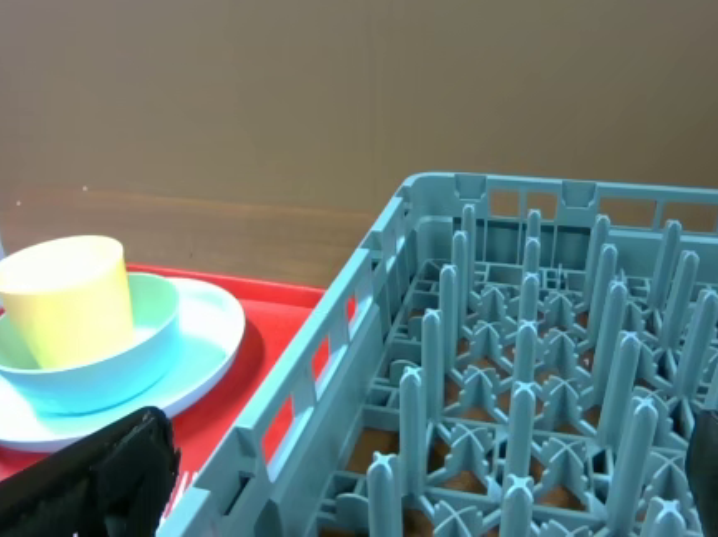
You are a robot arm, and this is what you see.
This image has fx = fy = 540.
Horizontally, the red tray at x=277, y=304 is offset from the gripper to the left.
The side offset from the fingertips to the small light blue bowl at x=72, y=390 works out to 21.4 cm to the left.
For alignment with the yellow cup, the direction of travel is left.
